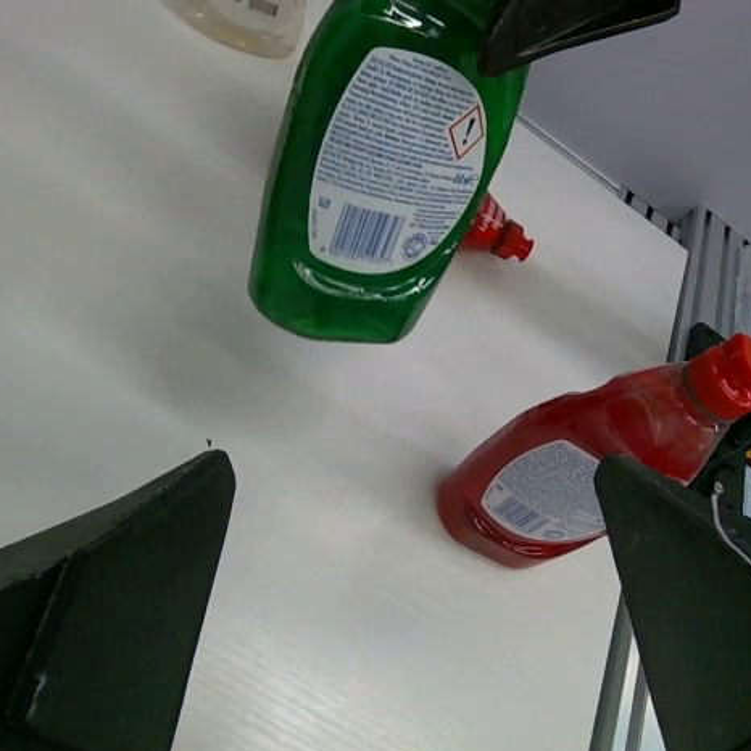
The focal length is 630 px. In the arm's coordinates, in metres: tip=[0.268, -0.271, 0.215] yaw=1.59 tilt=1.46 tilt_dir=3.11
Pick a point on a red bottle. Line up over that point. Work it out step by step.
Red bottle: pixel (516, 503)
Where the gripper would land: (243, 638)
Error right in the image ≈ 0.122 m
Error up in the image ≈ 0.072 m
Image right, in the arm's axes = (cos(yaw), sin(yaw)) = (cos(1.59), sin(1.59)) = (-0.019, 1.000)
Image up, in the arm's axes = (-sin(yaw), cos(yaw)) = (-1.000, -0.019)
Move = error right × image right + error up × image up = 0.122 × (-0.019, 1.000) + 0.072 × (-1.000, -0.019) = (-0.074, 0.121) m
Goal = tip + move = (0.268, -0.271) + (-0.074, 0.121) = (0.194, -0.150) m
Length of the move = √((-0.074)² + 0.121²) = 0.142 m
Lined up before the move (within 0.02 m)? 0.142 ≥ 0.02, so no
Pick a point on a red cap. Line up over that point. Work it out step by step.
Red cap: pixel (727, 374)
Where the gripper would land: (243, 638)
Error right in the image ≈ 0.138 m
Error up in the image ≈ 0.078 m
Image right, in the arm's axes = (cos(yaw), sin(yaw)) = (cos(1.59), sin(1.59)) = (-0.019, 1.000)
Image up, in the arm's axes = (-sin(yaw), cos(yaw)) = (-1.000, -0.019)
Move = error right × image right + error up × image up = 0.138 × (-0.019, 1.000) + 0.078 × (-1.000, -0.019) = (-0.081, 0.137) m
Goal = tip + move = (0.268, -0.271) + (-0.081, 0.137) = (0.187, -0.134) m
Length of the move = √((-0.081)² + 0.137²) = 0.159 m
Lined up before the move (within 0.02 m)? 0.159 ≥ 0.02, so no
